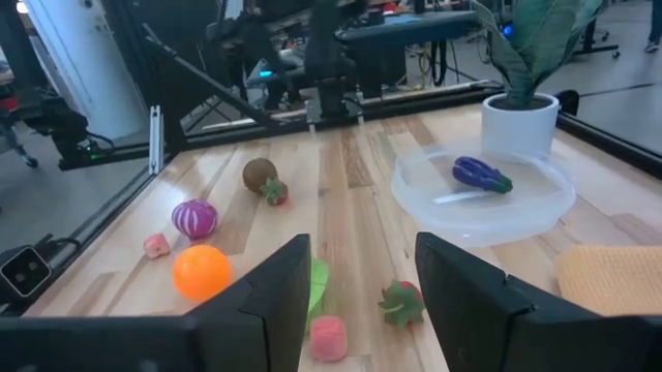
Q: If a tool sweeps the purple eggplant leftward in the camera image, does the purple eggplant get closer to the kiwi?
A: Yes.
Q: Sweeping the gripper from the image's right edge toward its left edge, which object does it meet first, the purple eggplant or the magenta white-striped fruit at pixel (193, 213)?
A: The purple eggplant.
